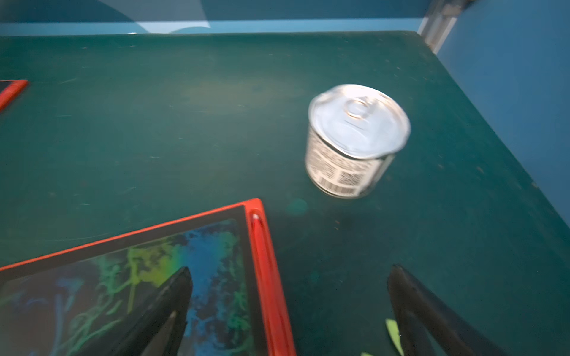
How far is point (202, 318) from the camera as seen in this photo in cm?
14.1

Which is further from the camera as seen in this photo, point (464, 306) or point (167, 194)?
point (167, 194)

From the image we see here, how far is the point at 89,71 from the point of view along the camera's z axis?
29.9 centimetres

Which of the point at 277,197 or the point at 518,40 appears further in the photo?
the point at 518,40

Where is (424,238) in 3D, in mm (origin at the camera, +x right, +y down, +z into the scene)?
(121, 59, 174)

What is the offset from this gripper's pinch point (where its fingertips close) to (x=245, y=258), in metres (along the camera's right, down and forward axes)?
(-0.033, 0.019, 0.067)

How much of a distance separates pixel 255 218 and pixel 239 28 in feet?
1.13

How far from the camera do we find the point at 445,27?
0.32 meters

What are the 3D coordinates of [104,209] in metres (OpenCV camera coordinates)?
(-0.167, 0.037, 0.183)

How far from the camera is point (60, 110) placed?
253 mm

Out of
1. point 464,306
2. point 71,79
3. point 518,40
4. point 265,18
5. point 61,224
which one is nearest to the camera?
point 464,306

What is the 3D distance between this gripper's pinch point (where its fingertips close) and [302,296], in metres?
0.07

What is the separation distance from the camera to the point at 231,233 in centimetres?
17.3

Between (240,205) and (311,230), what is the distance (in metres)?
0.07

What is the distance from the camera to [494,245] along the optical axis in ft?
0.56

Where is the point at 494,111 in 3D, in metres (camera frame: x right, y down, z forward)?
(0.255, -0.062, 0.243)

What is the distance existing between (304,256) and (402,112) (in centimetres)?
14.1

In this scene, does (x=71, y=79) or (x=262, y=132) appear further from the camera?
(x=71, y=79)

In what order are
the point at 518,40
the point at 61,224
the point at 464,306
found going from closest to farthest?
the point at 464,306, the point at 61,224, the point at 518,40

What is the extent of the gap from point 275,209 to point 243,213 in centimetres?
3.0

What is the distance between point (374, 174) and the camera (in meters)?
0.17

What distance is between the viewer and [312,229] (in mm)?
176

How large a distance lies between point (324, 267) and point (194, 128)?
7.91 inches

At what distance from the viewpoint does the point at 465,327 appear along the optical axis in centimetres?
6.2

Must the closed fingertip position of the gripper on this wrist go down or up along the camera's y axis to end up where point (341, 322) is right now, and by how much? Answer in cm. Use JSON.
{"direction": "down", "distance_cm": 5.2}

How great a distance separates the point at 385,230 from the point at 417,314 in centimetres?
10.8

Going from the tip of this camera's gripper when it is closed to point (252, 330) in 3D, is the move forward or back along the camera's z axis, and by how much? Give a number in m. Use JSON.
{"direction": "forward", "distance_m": 0.042}
